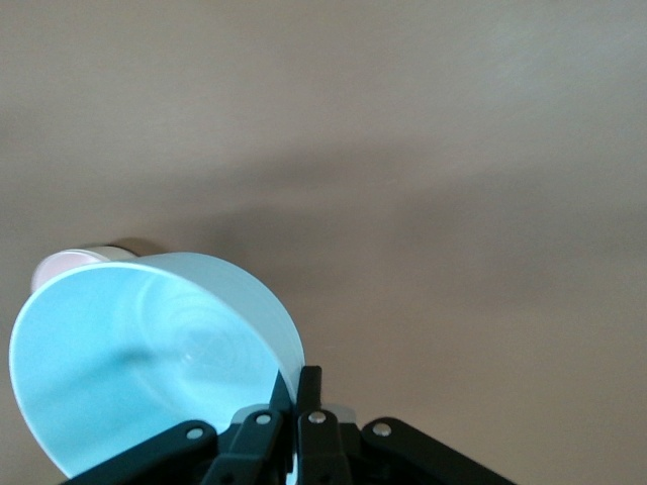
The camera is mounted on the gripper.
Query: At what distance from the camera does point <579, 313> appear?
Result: 34.6cm
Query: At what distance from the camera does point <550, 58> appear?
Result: 29.3cm
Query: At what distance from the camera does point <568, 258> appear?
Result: 33.4cm
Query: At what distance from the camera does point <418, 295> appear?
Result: 37.4cm
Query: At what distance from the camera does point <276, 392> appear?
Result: 13.7cm
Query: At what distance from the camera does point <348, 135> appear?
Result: 34.3cm
